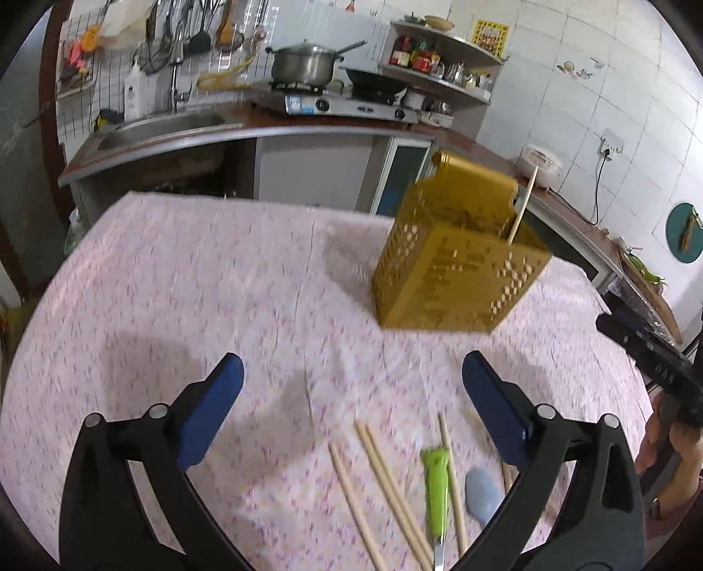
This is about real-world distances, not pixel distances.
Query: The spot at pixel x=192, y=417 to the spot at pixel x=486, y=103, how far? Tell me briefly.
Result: approx 198.7cm
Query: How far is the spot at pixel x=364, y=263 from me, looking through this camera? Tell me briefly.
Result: Somewhere near 33.5cm.
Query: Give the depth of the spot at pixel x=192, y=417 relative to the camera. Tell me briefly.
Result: Roughly 6.4cm.
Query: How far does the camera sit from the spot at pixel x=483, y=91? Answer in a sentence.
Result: That's 126.0cm.
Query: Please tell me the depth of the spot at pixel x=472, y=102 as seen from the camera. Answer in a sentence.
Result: That's 140.6cm.
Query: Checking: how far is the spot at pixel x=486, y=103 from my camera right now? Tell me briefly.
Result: Depth: 134.0cm.
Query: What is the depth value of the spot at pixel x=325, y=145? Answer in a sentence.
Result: I'd estimate 94.3cm.
